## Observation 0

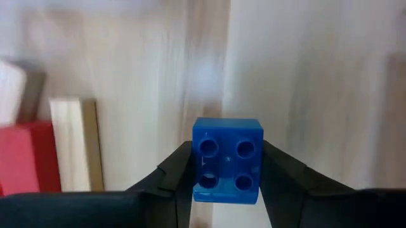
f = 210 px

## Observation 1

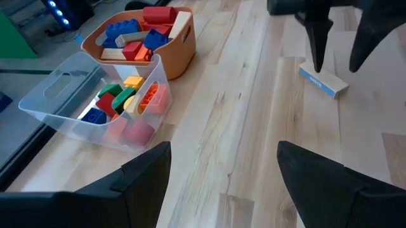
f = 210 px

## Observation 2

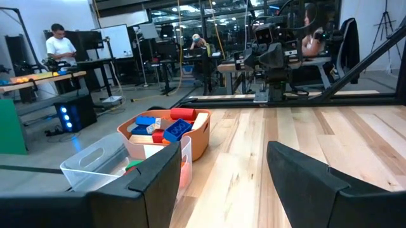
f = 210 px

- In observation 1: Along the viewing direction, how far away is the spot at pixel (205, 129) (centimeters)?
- About 30.4 centimeters
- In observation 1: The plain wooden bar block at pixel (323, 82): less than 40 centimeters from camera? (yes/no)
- Yes
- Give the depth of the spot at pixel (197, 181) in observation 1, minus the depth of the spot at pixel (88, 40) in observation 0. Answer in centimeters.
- 11.0 centimeters
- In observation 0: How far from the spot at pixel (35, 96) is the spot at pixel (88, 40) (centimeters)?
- About 6.0 centimeters
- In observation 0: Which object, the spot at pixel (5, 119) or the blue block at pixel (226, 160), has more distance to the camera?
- The spot at pixel (5, 119)
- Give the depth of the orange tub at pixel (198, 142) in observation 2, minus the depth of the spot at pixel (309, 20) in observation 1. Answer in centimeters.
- 22.6 centimeters
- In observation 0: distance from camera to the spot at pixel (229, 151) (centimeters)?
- About 9.0 centimeters
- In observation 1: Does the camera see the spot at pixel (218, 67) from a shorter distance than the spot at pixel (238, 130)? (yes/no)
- No
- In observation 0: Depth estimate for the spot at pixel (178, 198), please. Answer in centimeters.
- About 6.5 centimeters
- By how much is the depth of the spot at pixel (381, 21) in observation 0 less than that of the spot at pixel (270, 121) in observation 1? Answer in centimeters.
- 17.2 centimeters
